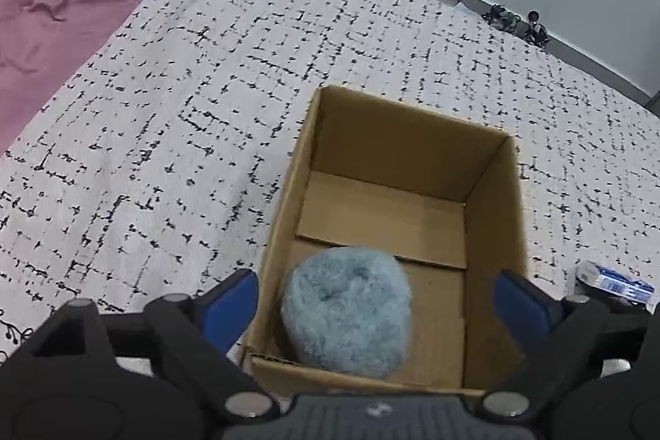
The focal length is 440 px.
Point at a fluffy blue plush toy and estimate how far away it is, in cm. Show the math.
Pixel: (346, 300)
Opposite edges: (282, 300), (410, 318)
Size in pixels = sqrt((410 - 282)**2 + (318 - 300)**2) = 129 px
Actual size ~ 7.5 cm
Depth = focal length * actual size / size in pixels = 440 * 7.5 / 129 = 25.6 cm
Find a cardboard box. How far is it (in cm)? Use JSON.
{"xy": [418, 185], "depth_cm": 37.9}
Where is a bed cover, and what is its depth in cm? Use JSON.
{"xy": [142, 183], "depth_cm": 30.3}
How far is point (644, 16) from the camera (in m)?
1.362
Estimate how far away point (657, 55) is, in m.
1.457
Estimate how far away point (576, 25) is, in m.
1.492
